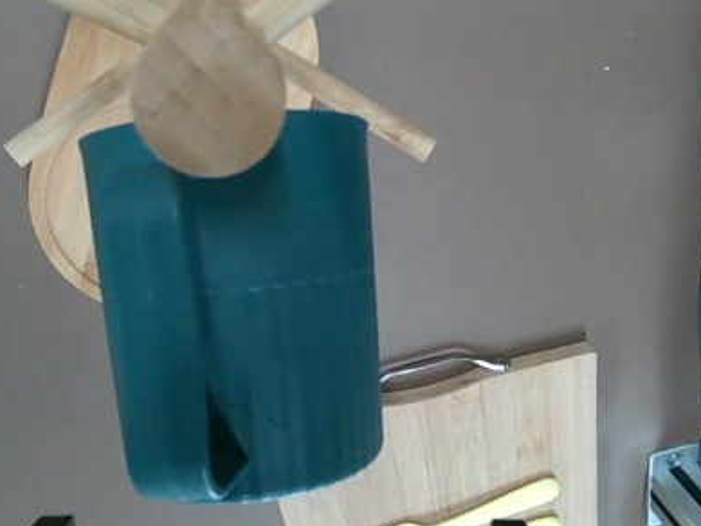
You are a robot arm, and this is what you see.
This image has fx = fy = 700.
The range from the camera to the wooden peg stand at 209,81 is 10.7 cm.
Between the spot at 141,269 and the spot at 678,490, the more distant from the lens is the spot at 678,490.
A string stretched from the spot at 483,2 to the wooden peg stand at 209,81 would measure 32.5 cm.
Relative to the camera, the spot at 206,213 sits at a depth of 15.5 cm.
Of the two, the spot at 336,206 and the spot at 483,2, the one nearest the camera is the spot at 336,206.
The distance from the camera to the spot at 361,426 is 18.3 cm.
